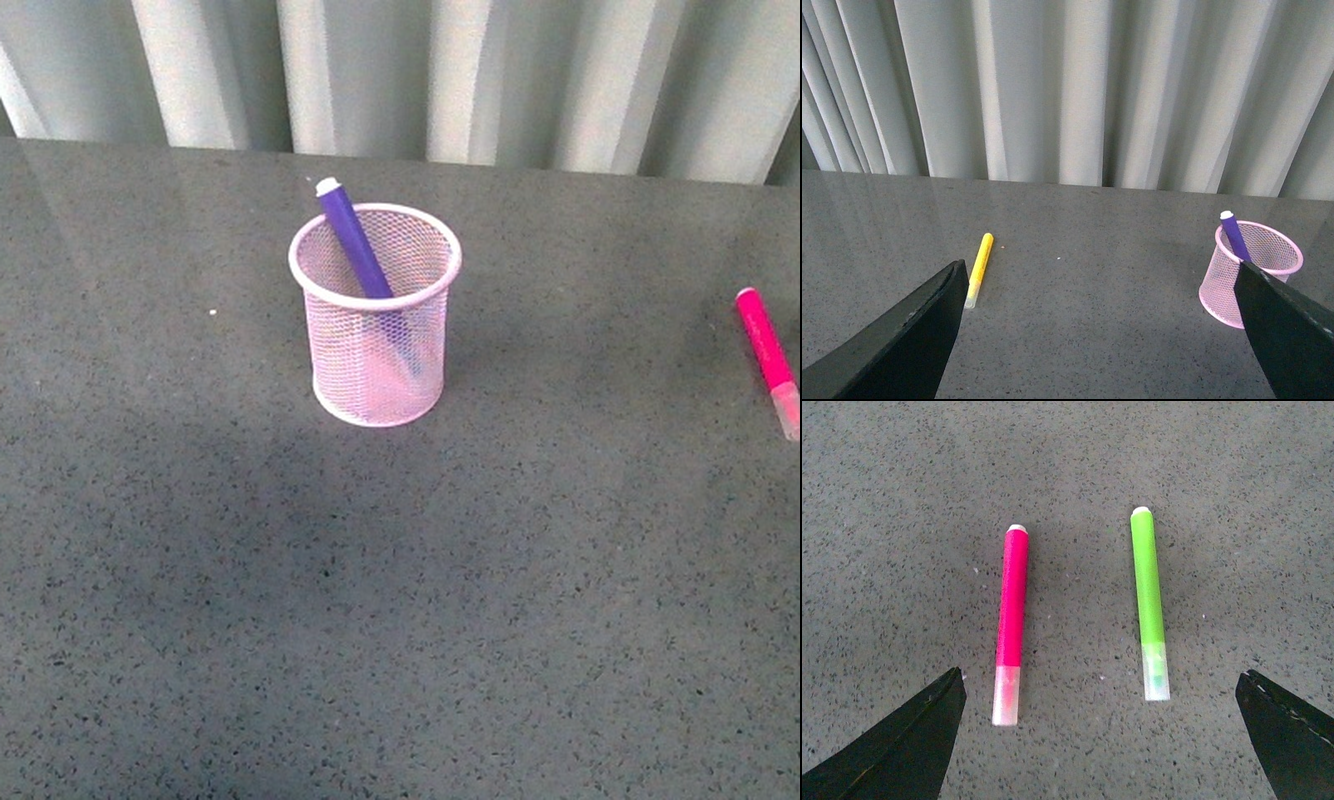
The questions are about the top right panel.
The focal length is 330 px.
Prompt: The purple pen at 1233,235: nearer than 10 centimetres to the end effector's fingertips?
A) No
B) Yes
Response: A

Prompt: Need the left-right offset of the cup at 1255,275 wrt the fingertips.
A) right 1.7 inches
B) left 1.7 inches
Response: A

